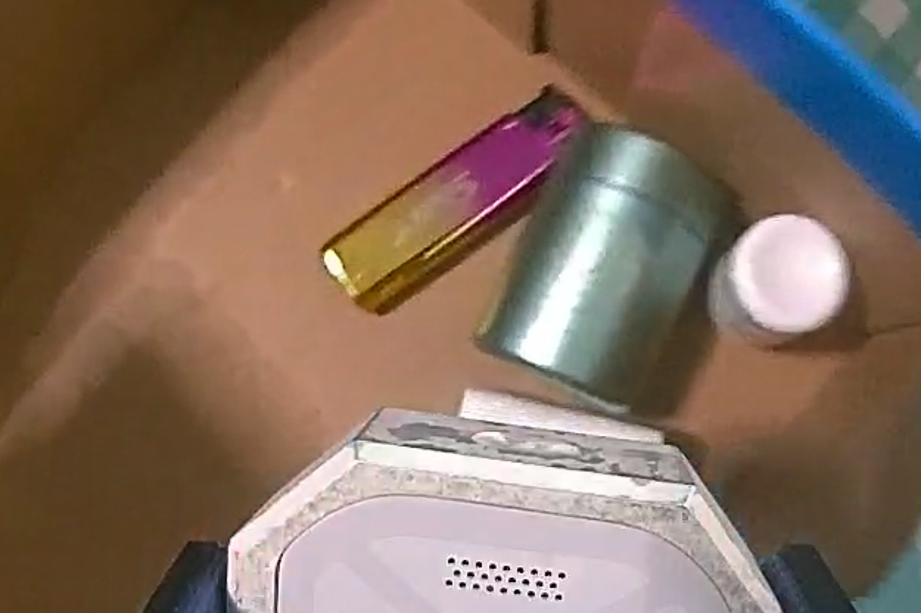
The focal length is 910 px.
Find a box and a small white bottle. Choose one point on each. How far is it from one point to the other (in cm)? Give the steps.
Box: at (6, 323), depth ≈ 25.4 cm
Small white bottle: at (784, 276), depth ≈ 19.7 cm
Gap across the image ≈ 21.7 cm
Depth gap = 25.4 - 19.7 = 5.7 cm
Total distance = √(gap across the image² + depth gap²) = √(21.7² + 5.7²) = 22.4 cm
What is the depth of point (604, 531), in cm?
9.9
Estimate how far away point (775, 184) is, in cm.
20.1
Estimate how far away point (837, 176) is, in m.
0.171
